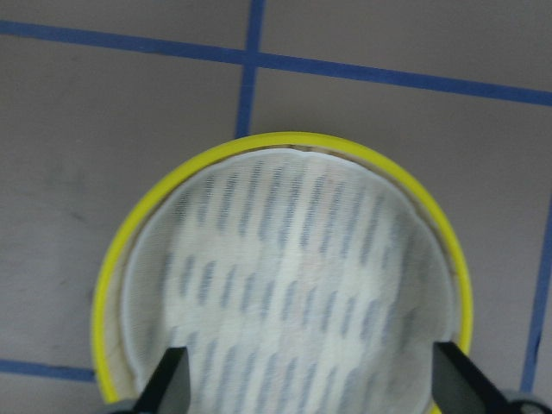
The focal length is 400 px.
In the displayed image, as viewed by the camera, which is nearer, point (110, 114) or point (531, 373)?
point (110, 114)

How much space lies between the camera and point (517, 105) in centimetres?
27.1

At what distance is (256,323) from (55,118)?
188 mm

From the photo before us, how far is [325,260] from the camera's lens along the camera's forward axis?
262 mm

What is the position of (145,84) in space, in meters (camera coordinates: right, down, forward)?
(-0.089, -0.078, 0.260)

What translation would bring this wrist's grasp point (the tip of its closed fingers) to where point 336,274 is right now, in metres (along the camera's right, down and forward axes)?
(0.026, -0.014, 0.103)

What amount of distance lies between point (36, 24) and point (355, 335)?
291 millimetres

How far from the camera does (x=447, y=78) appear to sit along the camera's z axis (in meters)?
0.27

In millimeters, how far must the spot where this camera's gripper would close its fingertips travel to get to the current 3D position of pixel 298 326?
105

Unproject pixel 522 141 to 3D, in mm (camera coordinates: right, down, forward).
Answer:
(165, -43, 272)

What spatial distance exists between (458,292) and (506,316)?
44 millimetres

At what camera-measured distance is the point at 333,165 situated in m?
0.26

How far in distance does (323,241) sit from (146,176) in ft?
0.40

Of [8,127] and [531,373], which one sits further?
[531,373]

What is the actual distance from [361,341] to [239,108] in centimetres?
17.5

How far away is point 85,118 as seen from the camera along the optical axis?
0.26 meters

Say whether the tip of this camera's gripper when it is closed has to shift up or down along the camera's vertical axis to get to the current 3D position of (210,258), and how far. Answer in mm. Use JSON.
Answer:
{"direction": "up", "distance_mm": 25}

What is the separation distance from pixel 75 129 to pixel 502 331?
0.32 meters

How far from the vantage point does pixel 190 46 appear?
0.26 metres

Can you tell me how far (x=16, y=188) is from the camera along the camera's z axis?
262mm

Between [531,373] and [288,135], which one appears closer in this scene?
[288,135]

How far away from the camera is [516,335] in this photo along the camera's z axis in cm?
28.0

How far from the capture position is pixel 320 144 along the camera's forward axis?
25.4cm

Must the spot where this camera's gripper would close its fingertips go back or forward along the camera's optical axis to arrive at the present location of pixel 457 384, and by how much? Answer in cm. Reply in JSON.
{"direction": "back", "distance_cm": 3.5}

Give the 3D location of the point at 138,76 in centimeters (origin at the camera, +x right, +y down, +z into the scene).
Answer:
(-9.3, -8.4, 26.0)
